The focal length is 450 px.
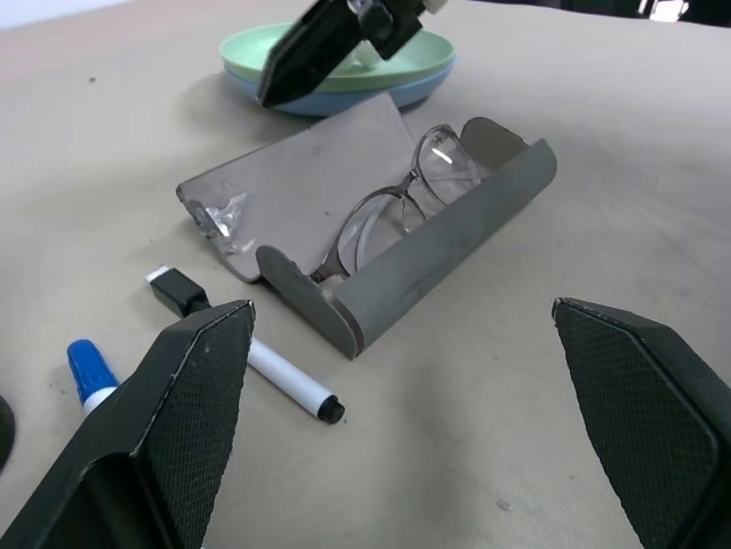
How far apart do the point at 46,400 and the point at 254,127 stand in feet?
0.711

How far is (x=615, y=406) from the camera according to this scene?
0.079 metres

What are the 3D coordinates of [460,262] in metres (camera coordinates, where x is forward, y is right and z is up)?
(0.196, 0.041, 0.007)

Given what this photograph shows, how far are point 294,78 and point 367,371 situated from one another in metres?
0.180

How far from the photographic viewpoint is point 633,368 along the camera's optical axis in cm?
7.4

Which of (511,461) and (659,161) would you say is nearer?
(511,461)

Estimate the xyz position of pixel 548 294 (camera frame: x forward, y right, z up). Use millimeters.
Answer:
(184, 75, -6)

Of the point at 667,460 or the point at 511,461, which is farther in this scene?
the point at 511,461

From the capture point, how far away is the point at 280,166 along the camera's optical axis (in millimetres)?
216

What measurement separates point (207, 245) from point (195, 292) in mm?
44

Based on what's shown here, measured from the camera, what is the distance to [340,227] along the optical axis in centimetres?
21.5

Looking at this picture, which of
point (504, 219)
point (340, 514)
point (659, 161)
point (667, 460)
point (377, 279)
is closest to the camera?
point (667, 460)

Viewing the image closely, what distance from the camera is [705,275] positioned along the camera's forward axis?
19.3 centimetres

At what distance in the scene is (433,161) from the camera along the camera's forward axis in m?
0.241

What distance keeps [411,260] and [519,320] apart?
4.8 centimetres

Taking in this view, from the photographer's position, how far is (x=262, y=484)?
0.127 m

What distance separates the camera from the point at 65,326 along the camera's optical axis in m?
0.173
